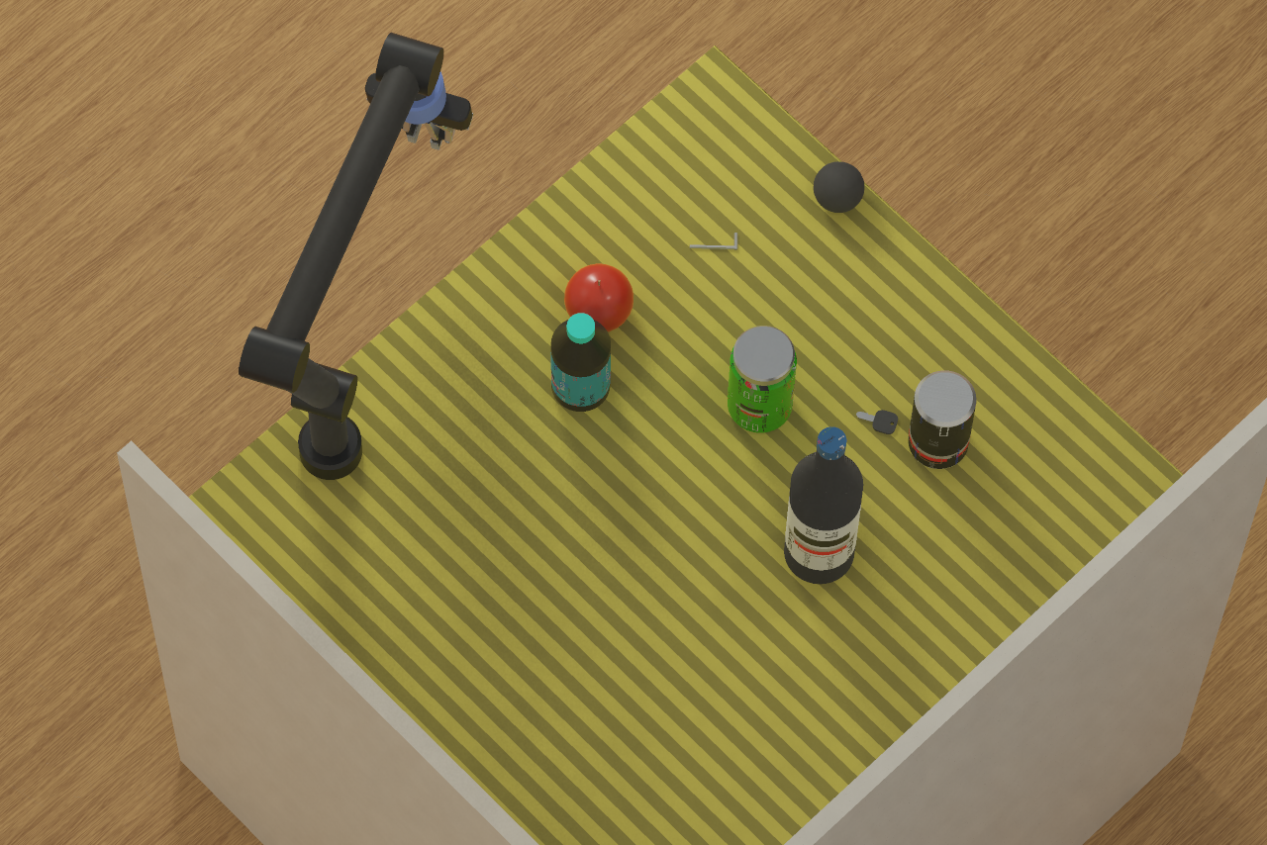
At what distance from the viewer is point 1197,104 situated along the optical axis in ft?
21.53

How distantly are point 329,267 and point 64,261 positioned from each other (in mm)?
1376

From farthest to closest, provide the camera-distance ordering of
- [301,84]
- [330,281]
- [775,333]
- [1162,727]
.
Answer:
[301,84], [1162,727], [775,333], [330,281]

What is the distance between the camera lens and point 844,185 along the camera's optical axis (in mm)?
5648

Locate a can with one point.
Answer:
[941, 420]

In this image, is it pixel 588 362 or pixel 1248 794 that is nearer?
pixel 588 362

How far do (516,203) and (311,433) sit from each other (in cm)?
105.1

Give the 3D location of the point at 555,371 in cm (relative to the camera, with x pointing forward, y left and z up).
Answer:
(553.3, 8.3, 5.5)

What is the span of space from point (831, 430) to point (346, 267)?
1.34 m

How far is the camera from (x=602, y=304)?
557.6 centimetres

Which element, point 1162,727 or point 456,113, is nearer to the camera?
point 456,113

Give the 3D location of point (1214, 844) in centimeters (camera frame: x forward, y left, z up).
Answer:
(616.5, -69.5, -50.5)

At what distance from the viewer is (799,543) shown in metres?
5.44

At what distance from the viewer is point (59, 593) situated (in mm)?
6279

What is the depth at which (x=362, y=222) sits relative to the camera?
648.4 cm

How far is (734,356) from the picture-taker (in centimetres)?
547.2

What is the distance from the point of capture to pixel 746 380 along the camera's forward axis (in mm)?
5474

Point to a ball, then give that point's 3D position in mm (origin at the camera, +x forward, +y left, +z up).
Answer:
(838,187), at (5648, -225, 258)

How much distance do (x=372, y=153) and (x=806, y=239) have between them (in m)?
0.66
